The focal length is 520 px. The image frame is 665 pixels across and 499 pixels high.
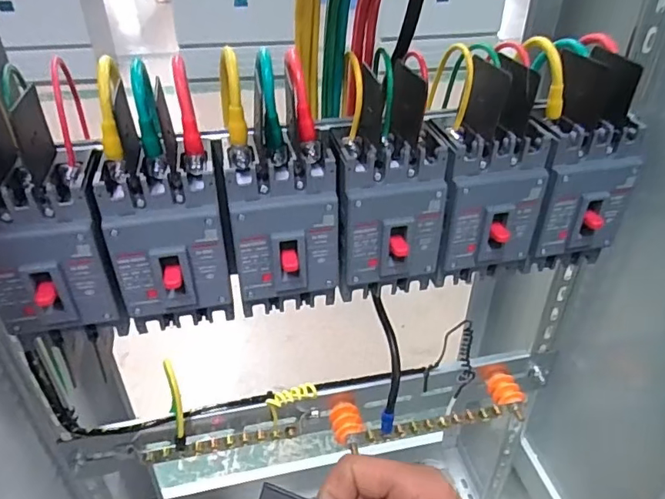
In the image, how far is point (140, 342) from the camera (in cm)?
120.7

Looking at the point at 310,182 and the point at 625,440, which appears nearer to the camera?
the point at 310,182

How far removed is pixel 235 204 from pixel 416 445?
76.7cm

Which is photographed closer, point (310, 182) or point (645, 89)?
point (310, 182)

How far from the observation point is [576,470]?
654 mm

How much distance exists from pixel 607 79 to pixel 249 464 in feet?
2.936

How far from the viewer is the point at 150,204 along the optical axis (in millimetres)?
346

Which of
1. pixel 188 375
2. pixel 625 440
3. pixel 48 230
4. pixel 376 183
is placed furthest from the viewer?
pixel 188 375

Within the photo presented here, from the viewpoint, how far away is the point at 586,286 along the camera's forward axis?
1.940 feet

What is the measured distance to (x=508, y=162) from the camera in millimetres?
388

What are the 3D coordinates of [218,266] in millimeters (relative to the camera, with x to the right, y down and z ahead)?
(-82, 12, 372)

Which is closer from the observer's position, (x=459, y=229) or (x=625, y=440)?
(x=459, y=229)

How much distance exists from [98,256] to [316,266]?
0.496 ft

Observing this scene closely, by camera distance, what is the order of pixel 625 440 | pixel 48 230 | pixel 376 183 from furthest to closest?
pixel 625 440, pixel 376 183, pixel 48 230

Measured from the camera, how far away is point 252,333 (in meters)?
1.259

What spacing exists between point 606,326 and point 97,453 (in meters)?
0.597

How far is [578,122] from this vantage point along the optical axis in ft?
1.303

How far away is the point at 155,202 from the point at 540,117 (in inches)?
11.79

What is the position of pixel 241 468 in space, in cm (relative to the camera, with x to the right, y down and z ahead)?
(-17.4, 41.7, 98.9)

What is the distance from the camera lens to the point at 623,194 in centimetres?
41.9

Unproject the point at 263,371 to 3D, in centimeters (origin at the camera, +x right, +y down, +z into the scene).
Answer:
(-15.5, 27.4, 116.9)

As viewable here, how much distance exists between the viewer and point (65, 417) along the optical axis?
51.3cm

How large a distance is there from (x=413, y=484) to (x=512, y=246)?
211 millimetres
